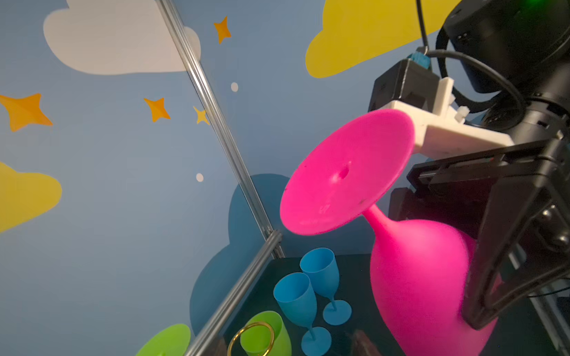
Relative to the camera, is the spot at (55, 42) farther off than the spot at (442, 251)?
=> Yes.
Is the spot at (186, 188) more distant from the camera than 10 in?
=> Yes.
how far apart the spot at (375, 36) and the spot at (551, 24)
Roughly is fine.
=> 18 in.
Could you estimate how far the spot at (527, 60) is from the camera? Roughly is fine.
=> 7 in.
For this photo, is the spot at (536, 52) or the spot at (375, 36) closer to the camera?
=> The spot at (536, 52).
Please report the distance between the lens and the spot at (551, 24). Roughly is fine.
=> 6 in.
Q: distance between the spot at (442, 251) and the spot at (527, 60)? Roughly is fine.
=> 6 in.
